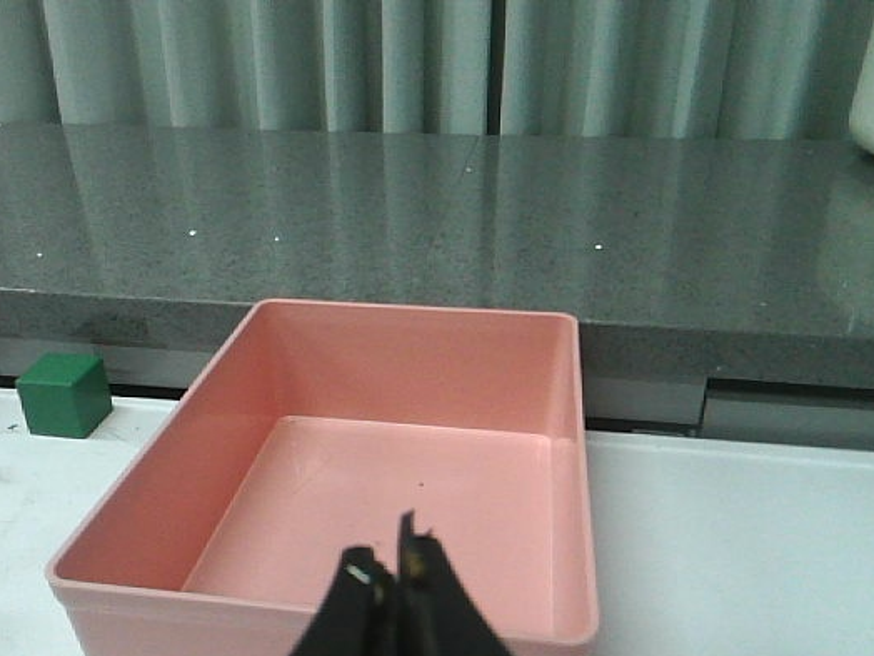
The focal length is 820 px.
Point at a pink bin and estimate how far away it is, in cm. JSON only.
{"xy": [337, 418], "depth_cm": 65.4}
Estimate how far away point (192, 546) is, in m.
0.501
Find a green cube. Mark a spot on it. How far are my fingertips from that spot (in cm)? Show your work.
Where the fingertips would meet: at (399, 606), depth ≈ 11.7 cm
Green cube: at (62, 391), depth ≈ 62.8 cm
Forward = object depth − fingertip depth = 62.8 − 11.7 = 51.1 cm
Right of the fingertips ≈ -24.4 cm
Down from the fingertips ≈ -2.4 cm
Straight-line distance = √(forward² + right² + down²) = √(51.1² + (-24.4)² + (-2.4)²) = 56.7 cm
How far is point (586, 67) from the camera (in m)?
1.107
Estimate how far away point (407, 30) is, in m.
1.129
